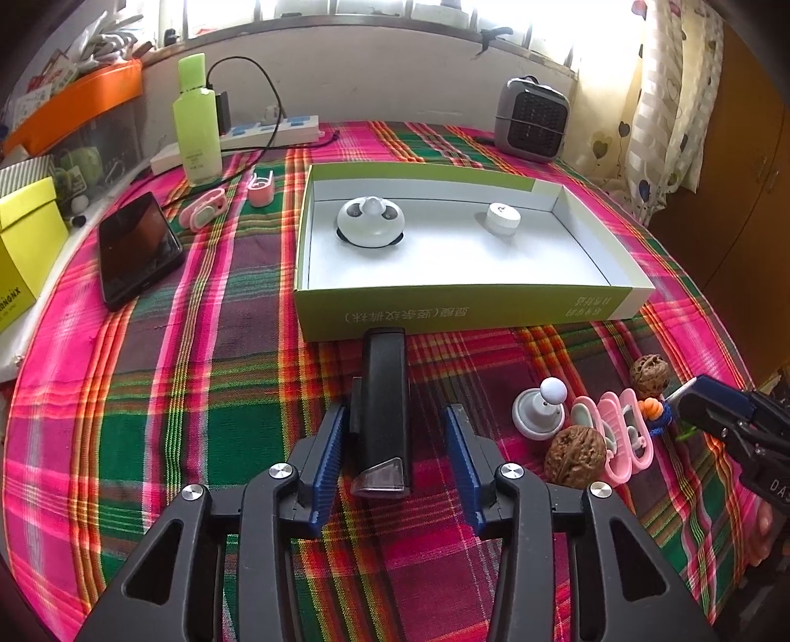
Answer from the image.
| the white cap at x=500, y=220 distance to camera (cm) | 21 |
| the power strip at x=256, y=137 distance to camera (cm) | 31 |
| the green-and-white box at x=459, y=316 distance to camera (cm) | 15 |
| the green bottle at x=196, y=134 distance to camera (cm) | 21 |
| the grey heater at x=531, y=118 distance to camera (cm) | 34 |
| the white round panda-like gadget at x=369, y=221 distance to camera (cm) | 19 |
